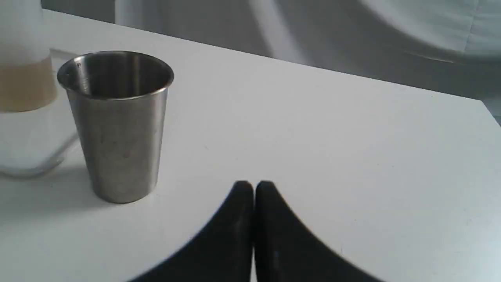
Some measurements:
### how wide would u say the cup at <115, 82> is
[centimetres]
Approximately 7.2 cm.

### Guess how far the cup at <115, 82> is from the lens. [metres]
I'd estimate 0.327 m.

